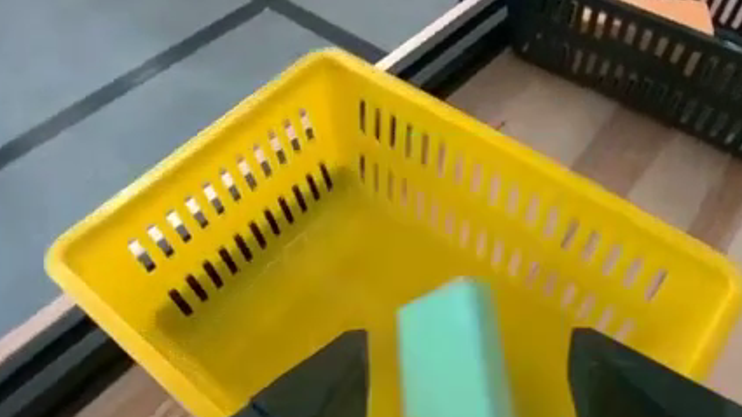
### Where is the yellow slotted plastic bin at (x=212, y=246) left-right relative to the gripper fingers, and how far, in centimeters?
Left: 8.1 cm

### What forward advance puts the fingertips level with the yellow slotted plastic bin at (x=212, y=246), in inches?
3.2 in

